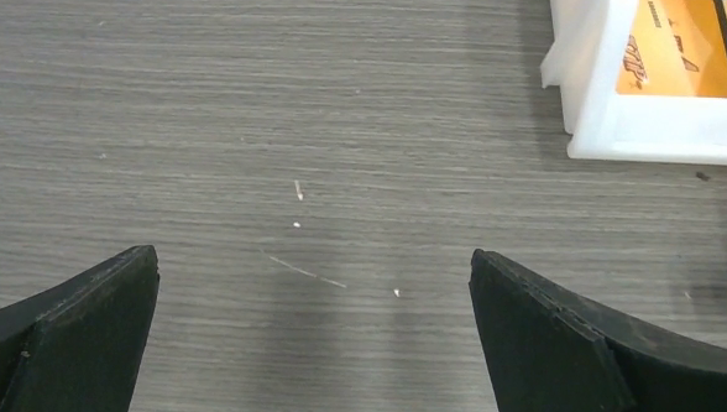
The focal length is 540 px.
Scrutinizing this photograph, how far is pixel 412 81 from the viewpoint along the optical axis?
28.2 centimetres

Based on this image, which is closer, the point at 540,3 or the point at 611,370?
the point at 611,370

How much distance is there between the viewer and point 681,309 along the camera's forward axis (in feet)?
0.800

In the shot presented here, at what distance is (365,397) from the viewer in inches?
8.81

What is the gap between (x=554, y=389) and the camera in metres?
0.101

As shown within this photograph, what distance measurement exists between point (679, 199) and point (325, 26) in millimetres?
198

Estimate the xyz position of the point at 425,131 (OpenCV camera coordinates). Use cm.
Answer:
(3.1, -3.7, 27.2)

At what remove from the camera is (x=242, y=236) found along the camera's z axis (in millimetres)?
247

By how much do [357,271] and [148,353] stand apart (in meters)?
0.098

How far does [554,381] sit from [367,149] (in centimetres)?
17.9

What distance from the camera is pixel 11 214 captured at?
0.246m

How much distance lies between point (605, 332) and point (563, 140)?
0.199m

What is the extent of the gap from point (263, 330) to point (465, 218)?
106 millimetres

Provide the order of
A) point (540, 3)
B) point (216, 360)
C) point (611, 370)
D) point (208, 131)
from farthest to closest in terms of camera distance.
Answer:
point (540, 3)
point (208, 131)
point (216, 360)
point (611, 370)

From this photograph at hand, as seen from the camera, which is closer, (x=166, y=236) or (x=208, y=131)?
(x=166, y=236)

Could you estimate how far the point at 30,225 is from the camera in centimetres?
24.4

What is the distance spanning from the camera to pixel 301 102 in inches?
10.84

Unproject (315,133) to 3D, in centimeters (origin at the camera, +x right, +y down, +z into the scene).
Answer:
(-2.4, -3.7, 26.9)

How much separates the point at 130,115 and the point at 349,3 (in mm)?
136

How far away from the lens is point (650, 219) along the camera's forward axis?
0.851ft

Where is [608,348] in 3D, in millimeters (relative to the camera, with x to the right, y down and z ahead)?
(37, 22, 84)

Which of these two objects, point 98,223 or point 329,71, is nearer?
point 98,223

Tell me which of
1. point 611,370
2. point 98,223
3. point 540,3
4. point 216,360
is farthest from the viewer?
point 540,3
